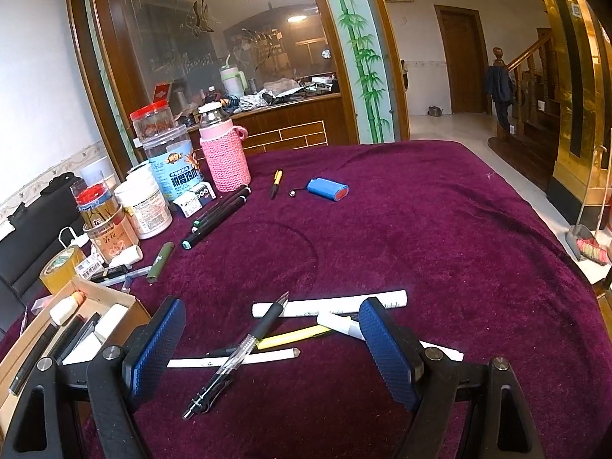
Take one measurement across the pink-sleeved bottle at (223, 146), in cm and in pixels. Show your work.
Physical size ≈ 8.0 cm
Endpoints: (201, 148), (242, 145)
Size in the image = √((242 - 201)² + (148 - 145)²) = 41 px
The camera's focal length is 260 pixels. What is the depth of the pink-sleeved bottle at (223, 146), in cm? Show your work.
Depth = focal length × physical size / size in the image = 260 × 8.0 / 41 = 50.7 cm
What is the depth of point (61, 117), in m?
1.194
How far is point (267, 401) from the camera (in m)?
0.166
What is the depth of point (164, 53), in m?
1.168
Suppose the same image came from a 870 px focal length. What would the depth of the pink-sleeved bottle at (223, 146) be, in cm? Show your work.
Depth = focal length × physical size / size in the image = 870 × 8.0 / 41 = 169.8 cm
